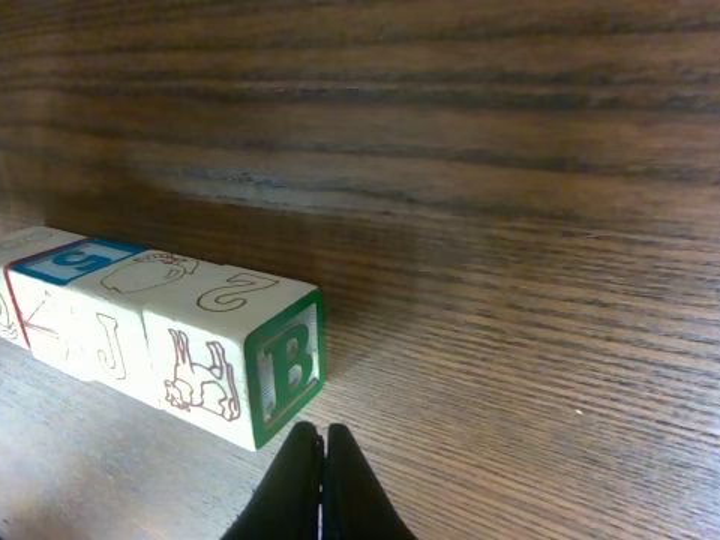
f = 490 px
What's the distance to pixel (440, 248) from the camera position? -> 10 centimetres
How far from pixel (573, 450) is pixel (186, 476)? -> 14 centimetres
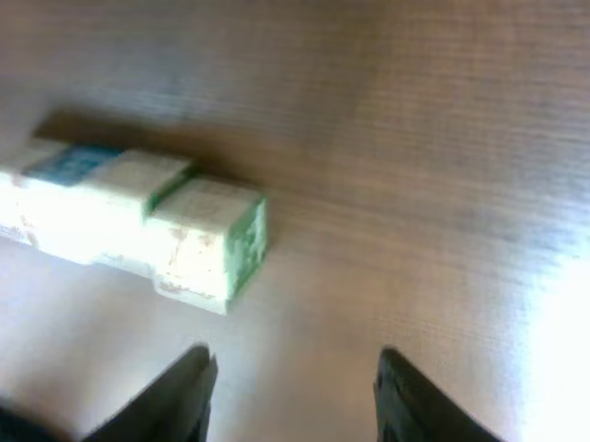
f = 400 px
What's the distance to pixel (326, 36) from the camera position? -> 11 centimetres
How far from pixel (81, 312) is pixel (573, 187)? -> 27 centimetres
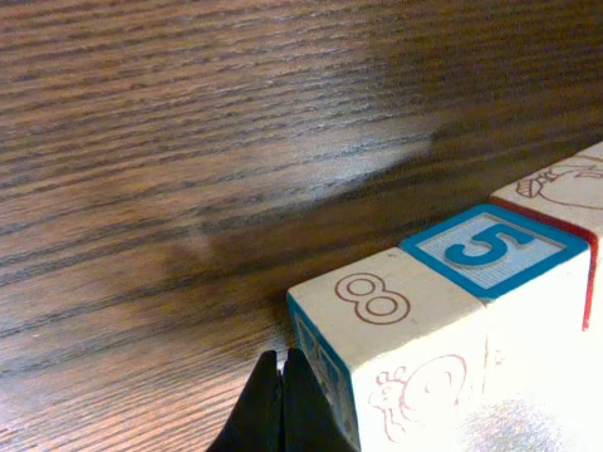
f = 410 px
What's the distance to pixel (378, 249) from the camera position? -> 10 centimetres
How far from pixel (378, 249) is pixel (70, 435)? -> 8 centimetres
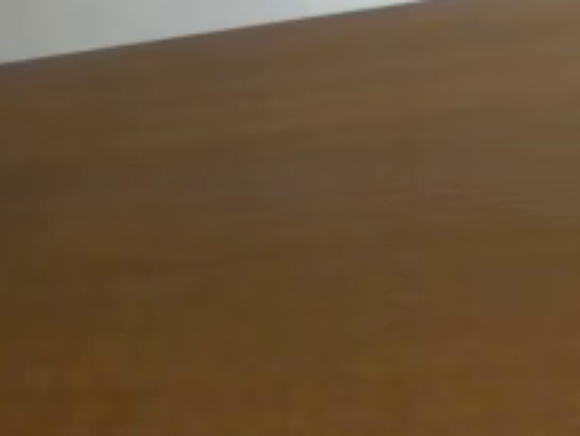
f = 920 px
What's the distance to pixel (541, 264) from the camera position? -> 37 centimetres
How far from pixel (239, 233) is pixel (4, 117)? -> 25 centimetres
